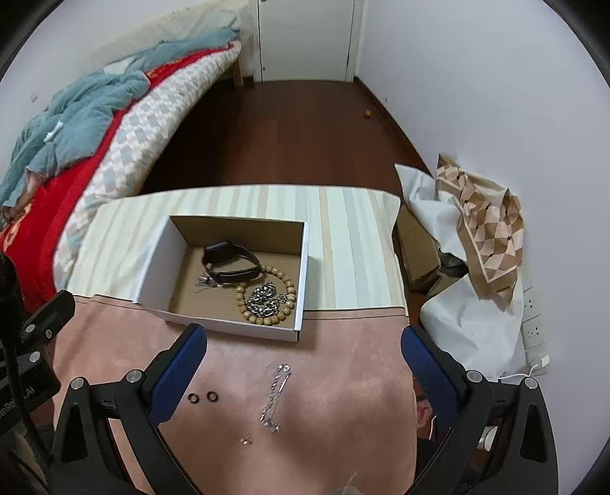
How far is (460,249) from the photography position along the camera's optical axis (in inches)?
24.01

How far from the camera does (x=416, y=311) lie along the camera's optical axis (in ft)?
2.393

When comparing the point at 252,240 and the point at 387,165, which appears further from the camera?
the point at 387,165

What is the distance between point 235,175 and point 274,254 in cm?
86.6

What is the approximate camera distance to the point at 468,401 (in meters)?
0.050

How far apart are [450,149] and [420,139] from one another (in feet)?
0.917

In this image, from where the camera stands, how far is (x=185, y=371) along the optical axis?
0.259ft

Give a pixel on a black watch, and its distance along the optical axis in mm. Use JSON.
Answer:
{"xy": [228, 263], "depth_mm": 306}

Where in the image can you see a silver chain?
(275, 392)

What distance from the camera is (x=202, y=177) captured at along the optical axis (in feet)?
3.376

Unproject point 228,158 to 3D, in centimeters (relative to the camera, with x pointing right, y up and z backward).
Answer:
(-38.7, 52.3, -110.1)

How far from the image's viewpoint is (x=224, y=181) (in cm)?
101.3

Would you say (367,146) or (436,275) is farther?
(367,146)

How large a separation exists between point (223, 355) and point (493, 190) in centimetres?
84.7

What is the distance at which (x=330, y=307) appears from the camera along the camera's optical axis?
0.284m

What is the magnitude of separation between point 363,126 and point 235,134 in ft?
2.607

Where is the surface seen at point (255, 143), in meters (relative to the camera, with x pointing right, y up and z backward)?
(-0.264, 0.638, -1.170)

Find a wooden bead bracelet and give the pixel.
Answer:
[266,320]

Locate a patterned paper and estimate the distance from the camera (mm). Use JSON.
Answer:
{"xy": [485, 221], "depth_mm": 541}

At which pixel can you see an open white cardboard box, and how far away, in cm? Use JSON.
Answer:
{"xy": [153, 277], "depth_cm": 23.5}

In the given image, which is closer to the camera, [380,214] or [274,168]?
[380,214]

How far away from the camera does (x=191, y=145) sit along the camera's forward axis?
1168mm
